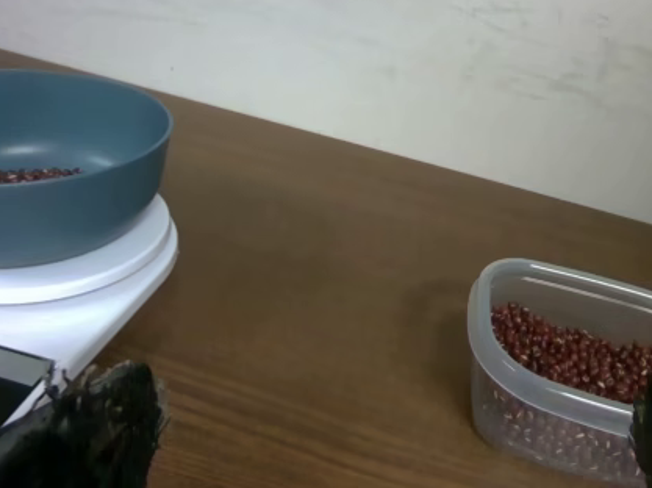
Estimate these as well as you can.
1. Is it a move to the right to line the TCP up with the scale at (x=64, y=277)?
no
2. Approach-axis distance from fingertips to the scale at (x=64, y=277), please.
~168 mm
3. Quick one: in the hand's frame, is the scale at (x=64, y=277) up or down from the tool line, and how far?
down 84 mm
